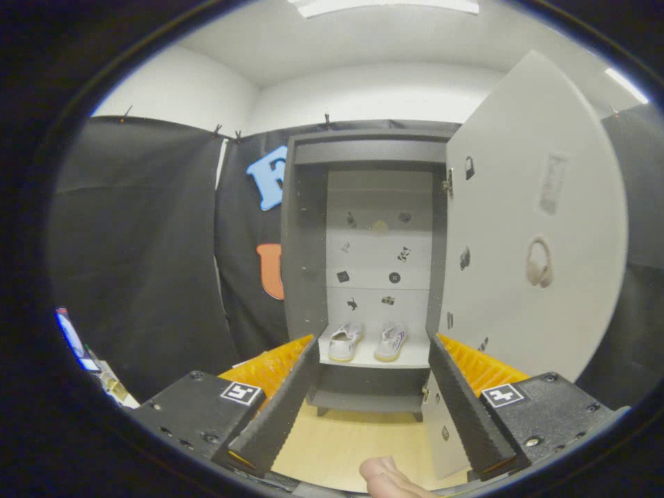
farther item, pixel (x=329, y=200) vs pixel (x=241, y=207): pixel (x=241, y=207)
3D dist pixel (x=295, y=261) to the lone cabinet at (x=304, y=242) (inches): 3.0
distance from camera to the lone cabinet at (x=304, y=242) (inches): 22.7
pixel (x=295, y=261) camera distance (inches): 20.7
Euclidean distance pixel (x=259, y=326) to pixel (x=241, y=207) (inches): 27.9
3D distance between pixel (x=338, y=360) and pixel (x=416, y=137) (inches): 24.8
